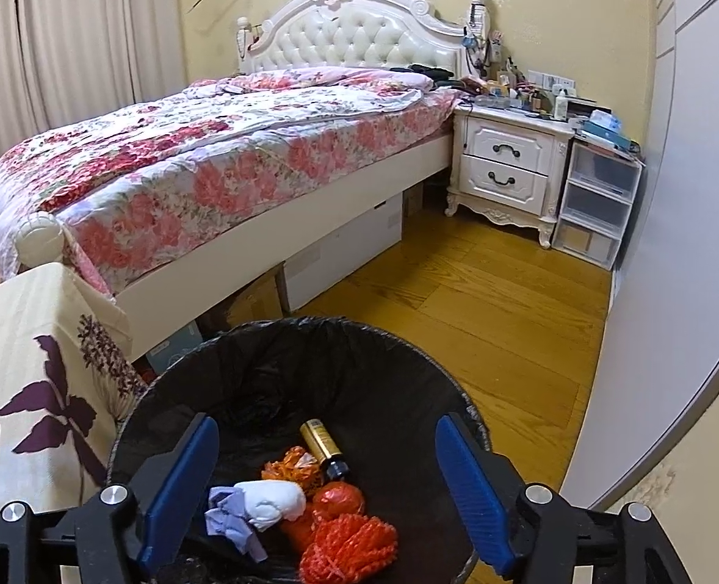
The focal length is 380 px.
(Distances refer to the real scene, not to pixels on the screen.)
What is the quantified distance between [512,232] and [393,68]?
1016 millimetres

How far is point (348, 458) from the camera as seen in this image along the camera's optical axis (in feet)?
1.051

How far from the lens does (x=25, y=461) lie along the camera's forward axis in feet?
0.444

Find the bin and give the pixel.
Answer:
(462,407)

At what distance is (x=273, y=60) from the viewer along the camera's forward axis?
2.293m

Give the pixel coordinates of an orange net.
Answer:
(349,553)

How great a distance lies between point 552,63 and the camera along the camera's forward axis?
1.456 metres

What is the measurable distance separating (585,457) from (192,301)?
948 mm

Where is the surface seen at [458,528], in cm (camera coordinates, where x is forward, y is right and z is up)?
(19.7, 6.6, -14.6)

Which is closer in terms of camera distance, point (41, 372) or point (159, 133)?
point (41, 372)

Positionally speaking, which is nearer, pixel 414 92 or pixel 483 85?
pixel 414 92

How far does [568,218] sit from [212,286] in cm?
145.8

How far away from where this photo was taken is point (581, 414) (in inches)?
34.14

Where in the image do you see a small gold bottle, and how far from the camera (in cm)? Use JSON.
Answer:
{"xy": [321, 443], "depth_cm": 32.9}

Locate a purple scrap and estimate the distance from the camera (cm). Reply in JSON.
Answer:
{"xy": [233, 526], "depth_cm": 23.8}

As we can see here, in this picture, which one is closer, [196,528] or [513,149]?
[196,528]

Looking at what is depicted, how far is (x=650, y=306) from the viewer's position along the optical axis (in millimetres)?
622

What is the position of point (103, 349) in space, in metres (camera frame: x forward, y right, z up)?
(0.333, -0.273, -0.057)

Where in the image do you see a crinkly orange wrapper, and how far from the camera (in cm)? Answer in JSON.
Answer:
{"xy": [294, 468], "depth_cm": 30.3}

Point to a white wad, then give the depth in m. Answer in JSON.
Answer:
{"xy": [273, 504], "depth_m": 0.244}

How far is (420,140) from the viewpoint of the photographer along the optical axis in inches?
54.49

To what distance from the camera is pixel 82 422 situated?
221 mm

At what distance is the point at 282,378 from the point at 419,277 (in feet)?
3.552
